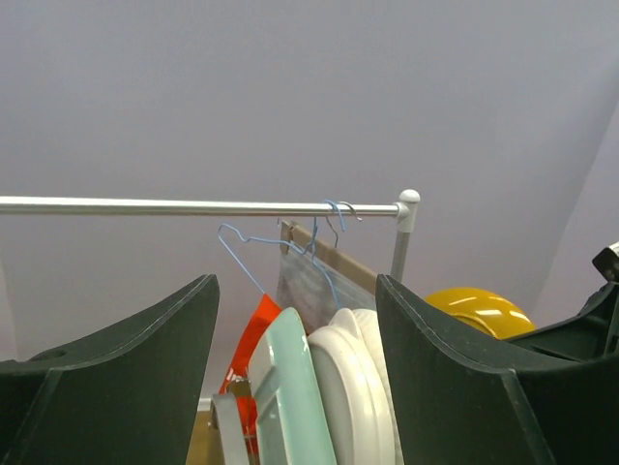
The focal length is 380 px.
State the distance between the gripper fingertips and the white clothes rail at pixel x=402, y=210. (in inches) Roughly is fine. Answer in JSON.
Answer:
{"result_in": 18}
